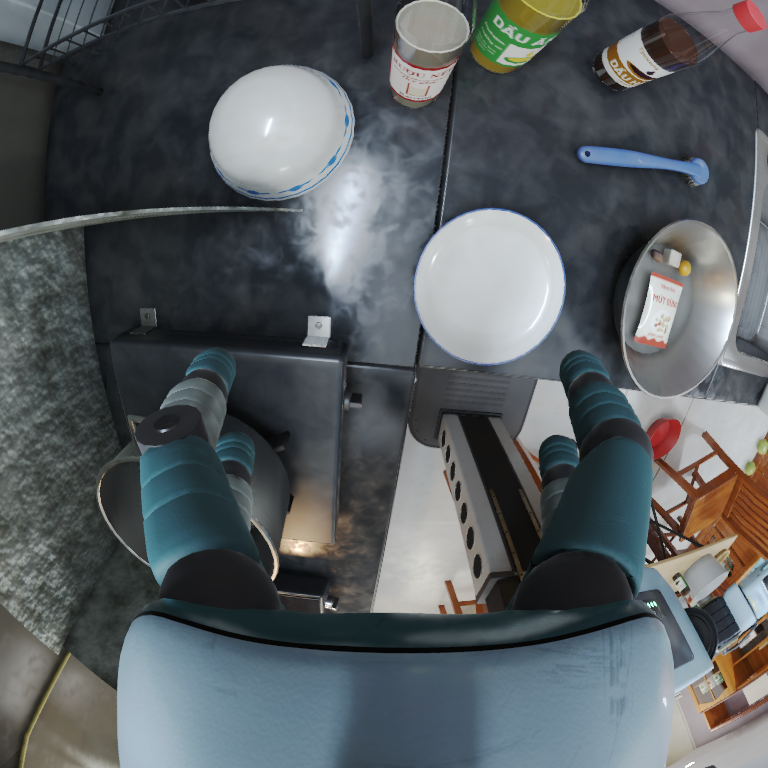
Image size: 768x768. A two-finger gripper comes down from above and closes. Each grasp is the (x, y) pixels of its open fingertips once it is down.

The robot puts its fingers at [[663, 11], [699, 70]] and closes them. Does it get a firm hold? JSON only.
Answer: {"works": false, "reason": "misses"}

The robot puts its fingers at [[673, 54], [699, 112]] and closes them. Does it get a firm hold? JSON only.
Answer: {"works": false, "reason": "finger_hits_object"}

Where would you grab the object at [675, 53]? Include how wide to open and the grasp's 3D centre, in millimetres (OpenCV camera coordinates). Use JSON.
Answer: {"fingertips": [[642, 17], [682, 79]], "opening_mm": 85, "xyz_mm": [313, -376, 169]}

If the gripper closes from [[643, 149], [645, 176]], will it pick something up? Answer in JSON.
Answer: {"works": true}

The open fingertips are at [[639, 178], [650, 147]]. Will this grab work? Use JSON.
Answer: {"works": true}

